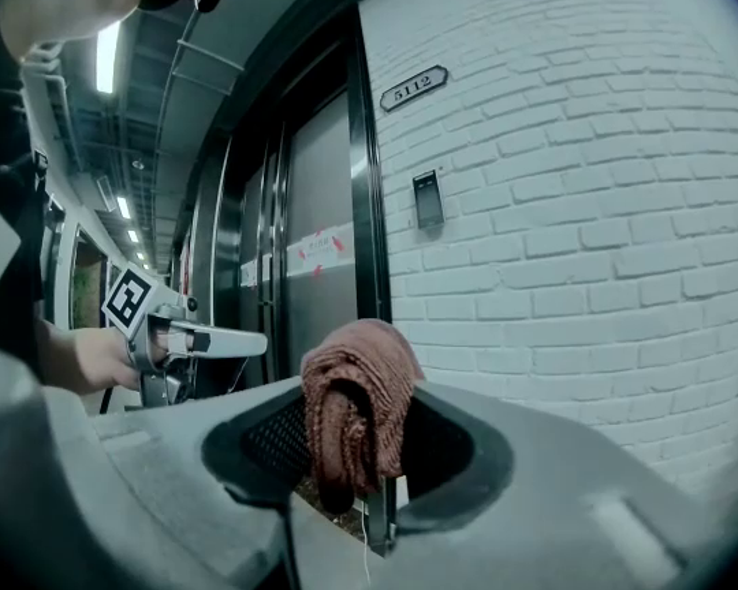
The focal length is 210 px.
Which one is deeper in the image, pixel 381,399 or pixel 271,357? Pixel 271,357
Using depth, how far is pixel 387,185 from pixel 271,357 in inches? 49.6 inches
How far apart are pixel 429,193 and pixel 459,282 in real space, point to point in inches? 9.7 inches
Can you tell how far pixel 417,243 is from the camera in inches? 21.8 inches
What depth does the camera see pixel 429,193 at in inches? 19.6 inches
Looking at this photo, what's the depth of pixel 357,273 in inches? 24.8 inches
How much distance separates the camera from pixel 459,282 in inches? 19.4 inches
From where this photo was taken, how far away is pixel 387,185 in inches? 23.7 inches
